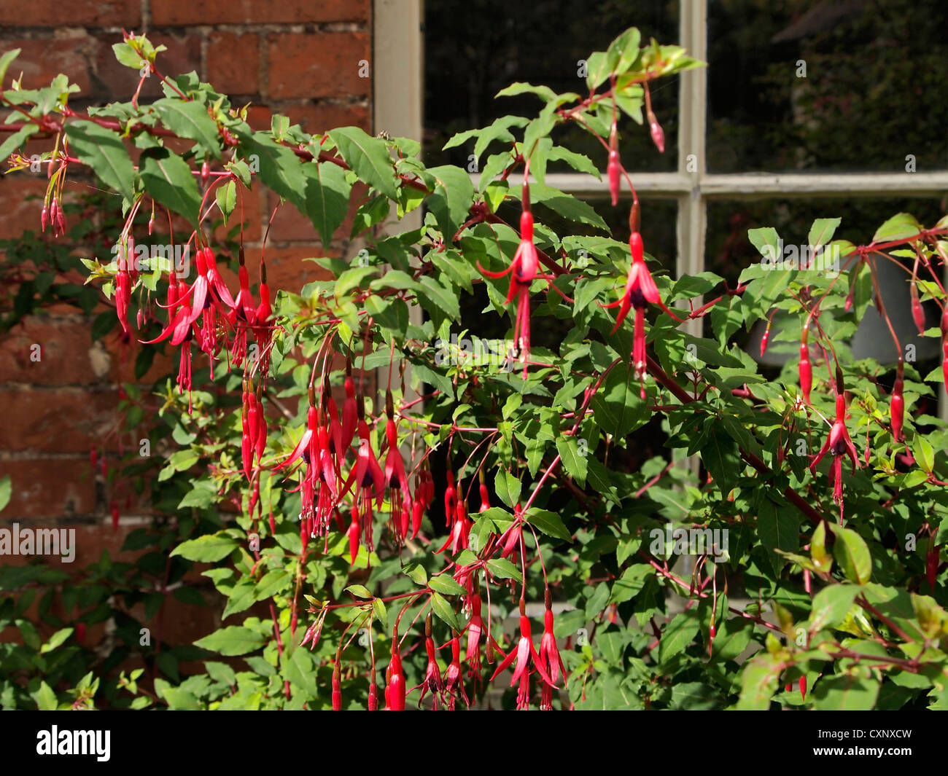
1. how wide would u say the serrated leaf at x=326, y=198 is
0.017m.
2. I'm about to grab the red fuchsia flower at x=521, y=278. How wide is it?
0.025m.
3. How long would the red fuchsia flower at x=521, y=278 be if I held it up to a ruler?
0.071m.
